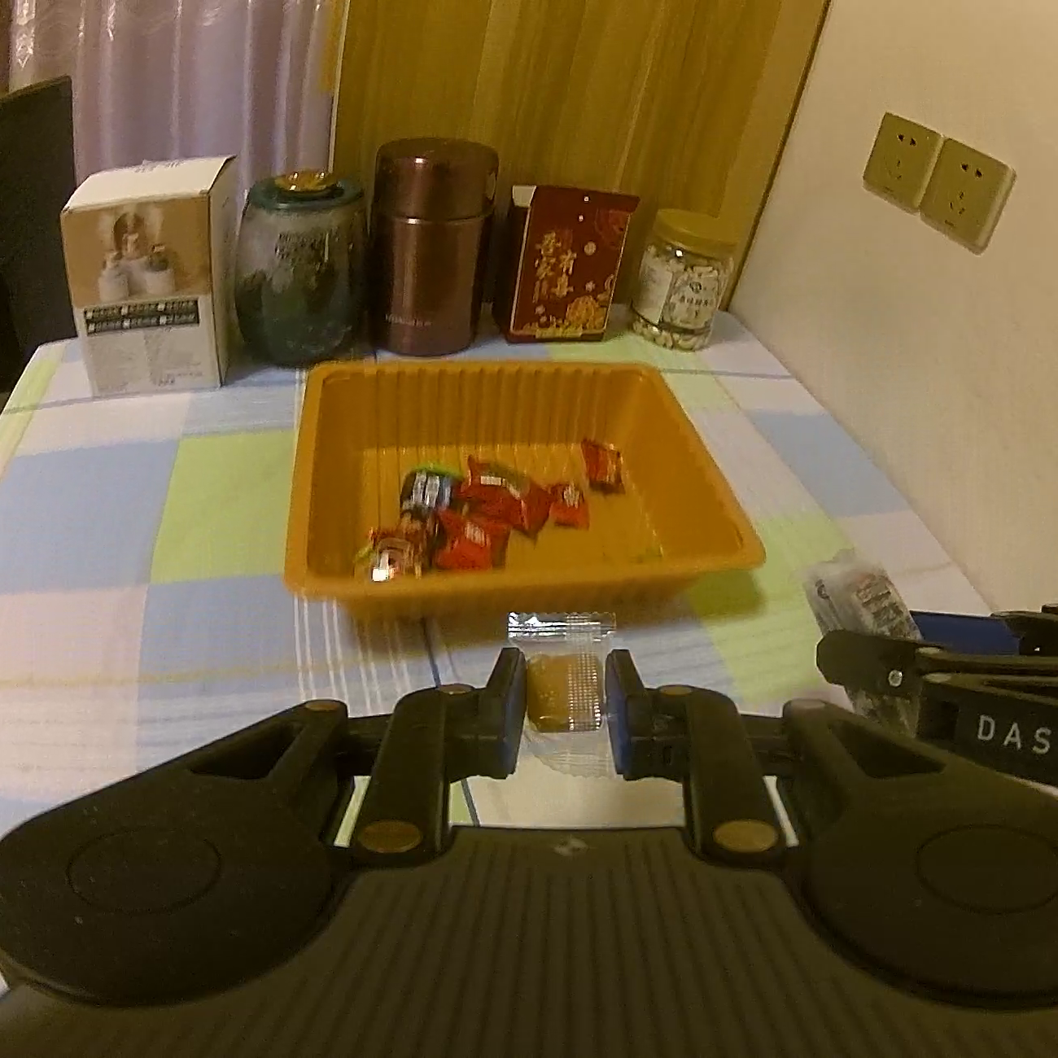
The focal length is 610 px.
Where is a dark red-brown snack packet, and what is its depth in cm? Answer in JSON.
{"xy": [600, 456], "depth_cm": 45.7}
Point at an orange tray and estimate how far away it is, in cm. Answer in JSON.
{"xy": [373, 420], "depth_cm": 43.2}
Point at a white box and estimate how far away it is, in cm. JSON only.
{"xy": [147, 233], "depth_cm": 34.1}
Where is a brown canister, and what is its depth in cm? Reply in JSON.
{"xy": [432, 196], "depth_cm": 44.9}
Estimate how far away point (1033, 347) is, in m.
0.382
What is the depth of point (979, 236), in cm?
40.6
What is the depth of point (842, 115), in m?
0.512
